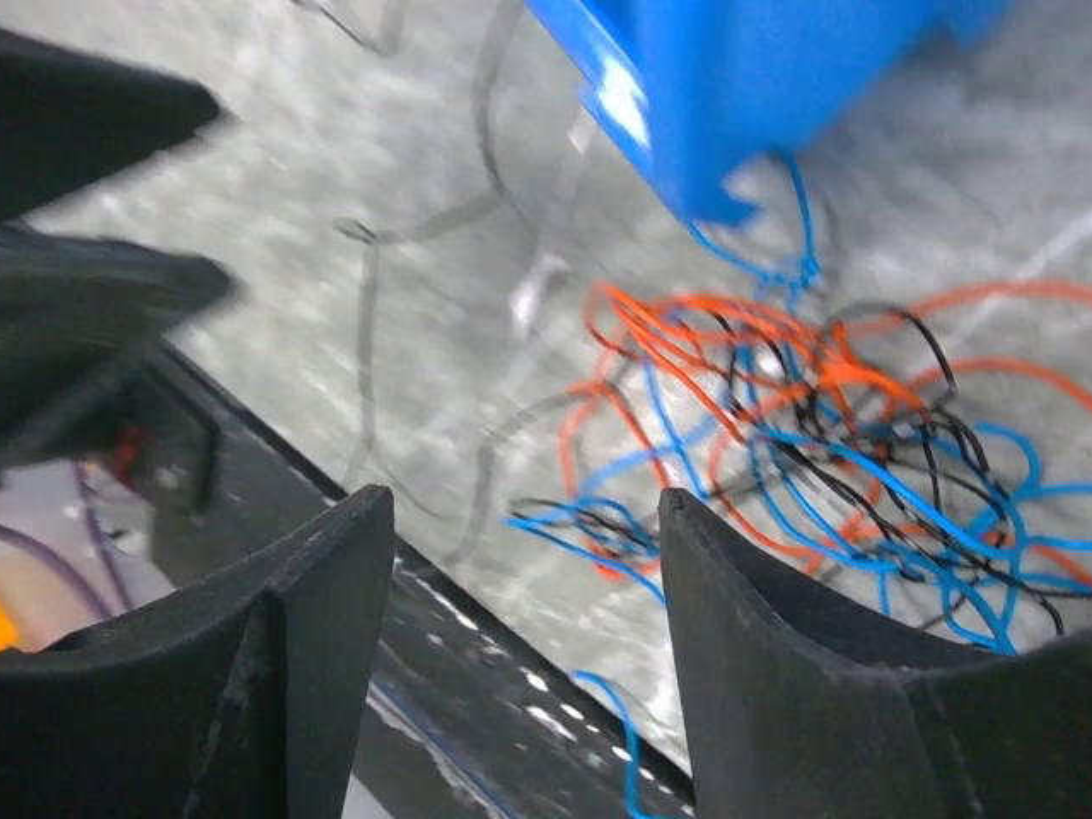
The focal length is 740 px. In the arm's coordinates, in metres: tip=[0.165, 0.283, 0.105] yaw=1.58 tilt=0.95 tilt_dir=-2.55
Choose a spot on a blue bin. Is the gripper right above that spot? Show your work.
Blue bin: at (726, 77)
Going straight down, the gripper lands at: (715, 440)
Error right in the image ≈ 0.042 m
Error up in the image ≈ 0.074 m
Image right, in the arm's axes = (cos(yaw), sin(yaw)) = (cos(1.58), sin(1.58)) = (-0.009, 1.000)
Image up, in the arm's axes = (-sin(yaw), cos(yaw)) = (-1.000, -0.009)
Move = error right × image right + error up × image up = 0.042 × (-0.009, 1.000) + 0.074 × (-1.000, -0.009) = (-0.074, 0.041) m
Target = tip + move = (0.165, 0.283) + (-0.074, 0.041) = (0.091, 0.324) m
Distance to move = √((-0.074)² + 0.041²) = 0.085 m
Lined up (within 0.02 m)? 0.085 ≥ 0.02, so no
